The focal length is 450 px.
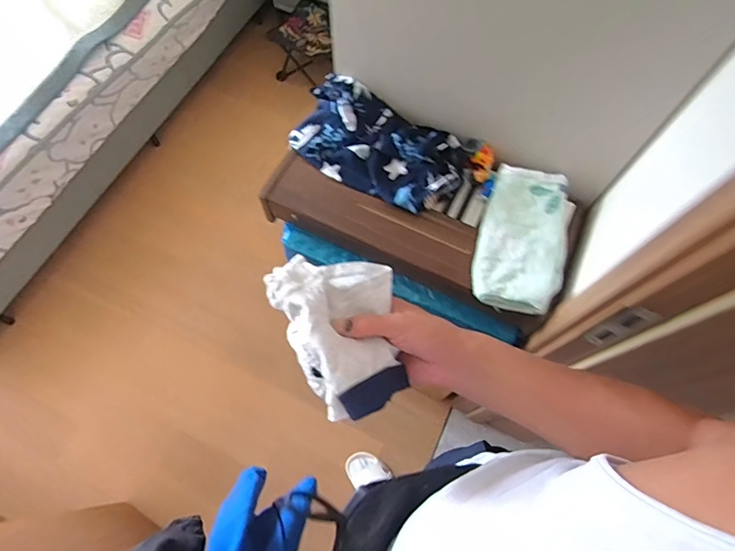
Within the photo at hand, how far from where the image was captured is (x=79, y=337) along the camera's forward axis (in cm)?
157.6

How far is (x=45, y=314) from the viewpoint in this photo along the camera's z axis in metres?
1.59

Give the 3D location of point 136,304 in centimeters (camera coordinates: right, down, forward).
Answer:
(-83.2, 10.4, 162.4)

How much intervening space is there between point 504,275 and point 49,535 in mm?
1110

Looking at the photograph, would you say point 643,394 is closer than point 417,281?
Yes

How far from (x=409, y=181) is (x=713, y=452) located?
0.63m

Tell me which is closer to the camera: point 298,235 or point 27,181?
point 298,235

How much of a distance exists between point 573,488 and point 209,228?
161.2 cm

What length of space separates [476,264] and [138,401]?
4.111ft

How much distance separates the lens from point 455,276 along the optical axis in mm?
774

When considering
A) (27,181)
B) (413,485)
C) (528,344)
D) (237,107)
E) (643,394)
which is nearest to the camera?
(643,394)

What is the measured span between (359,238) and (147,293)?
1155 mm

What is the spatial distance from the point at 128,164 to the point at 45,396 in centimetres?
88.5

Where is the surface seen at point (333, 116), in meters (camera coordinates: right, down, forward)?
(-0.065, -0.306, 0.864)

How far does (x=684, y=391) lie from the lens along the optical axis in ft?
1.97

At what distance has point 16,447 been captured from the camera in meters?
1.40

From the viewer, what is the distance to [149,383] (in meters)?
1.50

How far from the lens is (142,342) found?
156.5 centimetres

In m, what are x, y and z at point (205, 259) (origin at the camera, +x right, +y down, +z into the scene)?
(-0.600, -0.060, 1.670)

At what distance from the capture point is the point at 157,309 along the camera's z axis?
5.295ft

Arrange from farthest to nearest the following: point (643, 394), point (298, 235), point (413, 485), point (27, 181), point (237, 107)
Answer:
point (237, 107)
point (27, 181)
point (298, 235)
point (413, 485)
point (643, 394)

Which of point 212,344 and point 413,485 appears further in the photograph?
point 212,344

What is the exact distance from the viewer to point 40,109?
1.27 metres
